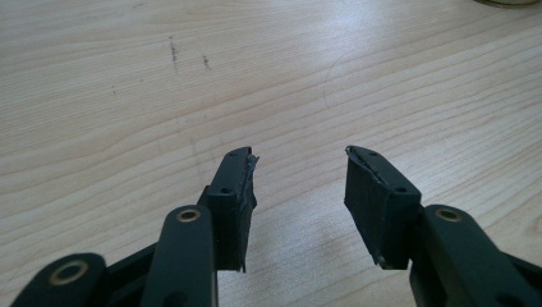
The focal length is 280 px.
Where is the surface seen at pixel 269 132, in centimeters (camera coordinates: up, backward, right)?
(1.2, -15.9, 0.0)

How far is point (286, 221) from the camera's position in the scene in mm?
132

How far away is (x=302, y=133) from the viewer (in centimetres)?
15.8

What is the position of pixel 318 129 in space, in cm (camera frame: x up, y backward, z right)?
(1.3, -15.9, 2.8)

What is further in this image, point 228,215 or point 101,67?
point 101,67

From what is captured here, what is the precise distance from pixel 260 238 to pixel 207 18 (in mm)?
177

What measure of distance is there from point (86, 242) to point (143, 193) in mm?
33

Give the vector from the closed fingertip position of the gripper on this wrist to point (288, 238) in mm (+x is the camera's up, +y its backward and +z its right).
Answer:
(-33, -15, -2)

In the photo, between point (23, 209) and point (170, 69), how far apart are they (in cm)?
11.5

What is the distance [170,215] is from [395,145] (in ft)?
0.412

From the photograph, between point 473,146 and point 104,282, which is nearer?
point 104,282

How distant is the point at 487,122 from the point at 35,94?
0.283 m

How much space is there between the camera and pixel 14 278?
0.124 meters

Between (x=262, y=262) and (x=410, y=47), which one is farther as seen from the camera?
(x=410, y=47)

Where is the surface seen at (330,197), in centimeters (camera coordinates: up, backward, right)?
(-2.2, -13.7, 3.0)

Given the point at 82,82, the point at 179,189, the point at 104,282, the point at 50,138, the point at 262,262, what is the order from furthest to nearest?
the point at 82,82, the point at 50,138, the point at 179,189, the point at 262,262, the point at 104,282

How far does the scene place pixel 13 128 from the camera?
16.9 cm

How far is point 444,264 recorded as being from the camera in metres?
0.057

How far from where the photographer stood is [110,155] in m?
0.156

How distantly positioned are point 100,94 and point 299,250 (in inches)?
6.29

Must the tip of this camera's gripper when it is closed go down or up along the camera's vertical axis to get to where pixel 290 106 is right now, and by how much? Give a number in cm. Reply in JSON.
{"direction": "up", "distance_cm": 3.5}

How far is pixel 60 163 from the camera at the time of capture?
154 mm

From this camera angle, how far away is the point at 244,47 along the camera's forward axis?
19.8cm

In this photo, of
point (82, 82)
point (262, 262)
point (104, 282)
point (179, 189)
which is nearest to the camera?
point (104, 282)

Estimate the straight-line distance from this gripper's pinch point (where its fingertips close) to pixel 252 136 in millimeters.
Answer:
53

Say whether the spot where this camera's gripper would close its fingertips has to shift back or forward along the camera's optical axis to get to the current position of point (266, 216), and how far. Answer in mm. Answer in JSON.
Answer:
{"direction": "forward", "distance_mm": 21}

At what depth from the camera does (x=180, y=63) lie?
0.193 m
